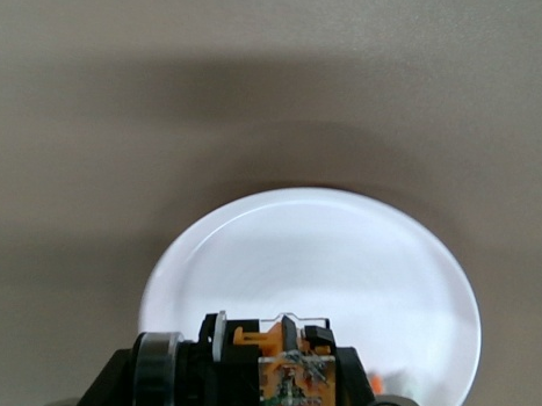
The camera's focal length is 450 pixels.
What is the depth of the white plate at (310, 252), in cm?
23.8
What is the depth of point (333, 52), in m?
0.213
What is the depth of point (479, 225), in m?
0.233
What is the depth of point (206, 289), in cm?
25.3
